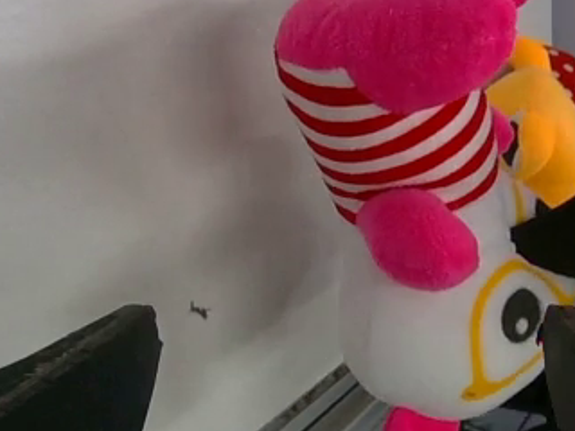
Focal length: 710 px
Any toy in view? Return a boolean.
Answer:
true
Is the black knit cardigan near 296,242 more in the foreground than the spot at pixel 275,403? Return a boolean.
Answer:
I can't find the black knit cardigan in this picture.
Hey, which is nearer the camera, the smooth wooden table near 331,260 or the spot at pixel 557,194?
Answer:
I don't see the smooth wooden table anywhere in the frame.
